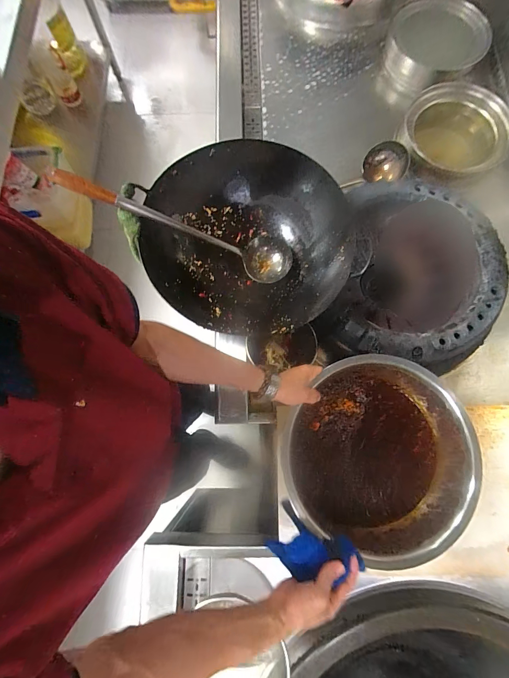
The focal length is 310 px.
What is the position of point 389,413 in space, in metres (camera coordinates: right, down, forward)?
(0.297, 0.166, 0.692)

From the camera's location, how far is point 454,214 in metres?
0.772

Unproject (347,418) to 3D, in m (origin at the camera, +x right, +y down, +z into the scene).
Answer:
(0.203, 0.172, 0.681)

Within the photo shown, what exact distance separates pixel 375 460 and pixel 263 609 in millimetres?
357

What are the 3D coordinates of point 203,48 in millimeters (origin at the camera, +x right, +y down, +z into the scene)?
(-304, -1715, 1848)

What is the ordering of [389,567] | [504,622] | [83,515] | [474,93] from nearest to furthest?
[83,515]
[389,567]
[504,622]
[474,93]

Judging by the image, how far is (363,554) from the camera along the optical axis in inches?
21.76

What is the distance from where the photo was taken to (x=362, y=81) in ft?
3.480

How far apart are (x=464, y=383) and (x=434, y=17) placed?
113.0cm

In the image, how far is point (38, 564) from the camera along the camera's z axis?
0.813ft

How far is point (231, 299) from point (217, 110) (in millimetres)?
2038

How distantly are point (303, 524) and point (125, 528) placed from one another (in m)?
0.319

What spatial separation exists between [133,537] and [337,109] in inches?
48.82

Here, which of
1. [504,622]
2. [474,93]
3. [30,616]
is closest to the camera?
[30,616]

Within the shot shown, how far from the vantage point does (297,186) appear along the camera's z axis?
0.749m

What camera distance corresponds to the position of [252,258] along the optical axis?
0.794 metres

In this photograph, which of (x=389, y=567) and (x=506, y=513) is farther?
(x=506, y=513)

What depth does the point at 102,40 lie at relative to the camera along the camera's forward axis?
191.2cm

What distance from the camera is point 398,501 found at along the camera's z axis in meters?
0.652

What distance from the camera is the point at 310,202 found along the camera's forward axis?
0.750m

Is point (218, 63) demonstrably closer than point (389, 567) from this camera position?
No

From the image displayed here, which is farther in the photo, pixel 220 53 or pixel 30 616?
pixel 220 53

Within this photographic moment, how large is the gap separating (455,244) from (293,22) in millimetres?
992
